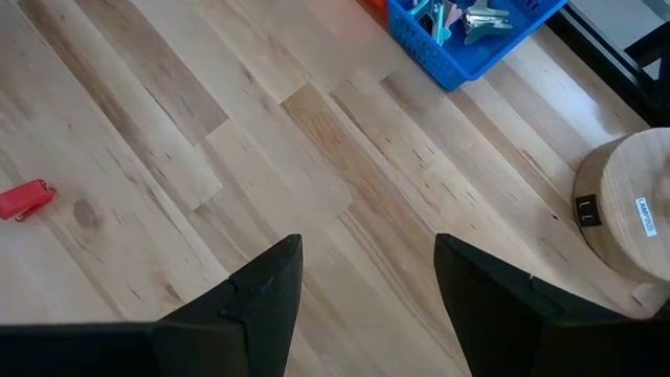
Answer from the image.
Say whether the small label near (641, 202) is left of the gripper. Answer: no
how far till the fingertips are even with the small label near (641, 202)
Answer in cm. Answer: 17.4 centimeters ahead.
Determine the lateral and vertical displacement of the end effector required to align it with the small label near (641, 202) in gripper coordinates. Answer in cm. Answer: Go 25.0 centimeters to the right and 5.8 centimeters down.
